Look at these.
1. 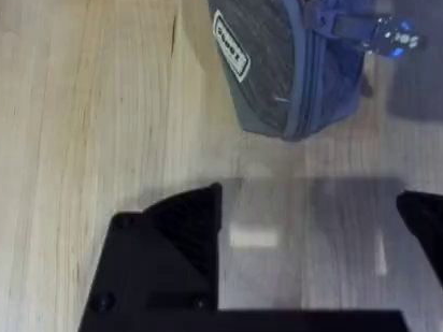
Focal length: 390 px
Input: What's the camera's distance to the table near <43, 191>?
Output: 27.0 cm
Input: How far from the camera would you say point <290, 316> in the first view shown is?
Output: 9.8 cm
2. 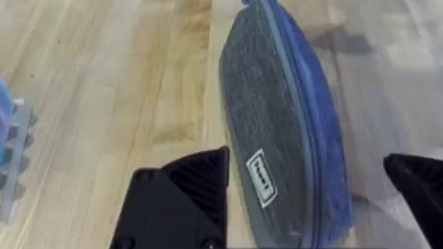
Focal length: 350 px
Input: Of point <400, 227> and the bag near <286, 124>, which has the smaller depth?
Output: the bag near <286, 124>
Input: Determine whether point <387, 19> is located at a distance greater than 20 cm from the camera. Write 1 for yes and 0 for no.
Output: 1
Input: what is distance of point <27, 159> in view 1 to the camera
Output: 27.6 cm
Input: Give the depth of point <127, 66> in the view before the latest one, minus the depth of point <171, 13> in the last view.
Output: -14.3 cm
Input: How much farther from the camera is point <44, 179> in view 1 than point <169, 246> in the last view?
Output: 15.9 cm
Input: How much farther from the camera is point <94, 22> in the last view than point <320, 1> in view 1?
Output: 25.5 cm
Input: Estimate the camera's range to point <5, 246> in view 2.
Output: 28.4 cm
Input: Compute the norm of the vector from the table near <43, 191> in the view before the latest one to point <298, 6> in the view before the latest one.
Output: 20.4 cm
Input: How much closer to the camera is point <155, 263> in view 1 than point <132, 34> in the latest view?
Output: 28.2 cm
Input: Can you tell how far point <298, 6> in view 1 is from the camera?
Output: 17.2 cm
